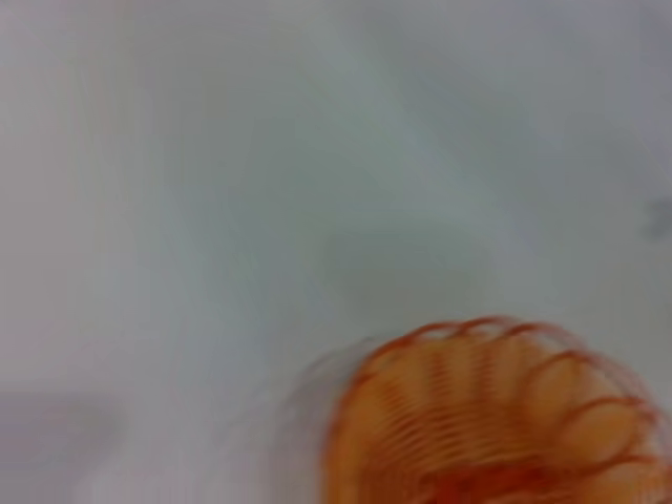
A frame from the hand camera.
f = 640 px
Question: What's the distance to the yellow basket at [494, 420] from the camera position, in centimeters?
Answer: Roughly 32 centimeters from the viewpoint.

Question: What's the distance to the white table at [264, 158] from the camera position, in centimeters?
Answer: Roughly 36 centimeters from the viewpoint.

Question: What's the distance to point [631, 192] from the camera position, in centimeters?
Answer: Roughly 47 centimeters from the viewpoint.

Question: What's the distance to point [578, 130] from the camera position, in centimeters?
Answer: Roughly 49 centimeters from the viewpoint.

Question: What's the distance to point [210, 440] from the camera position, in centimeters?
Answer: Roughly 28 centimeters from the viewpoint.

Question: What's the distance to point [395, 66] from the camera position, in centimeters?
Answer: Roughly 44 centimeters from the viewpoint.

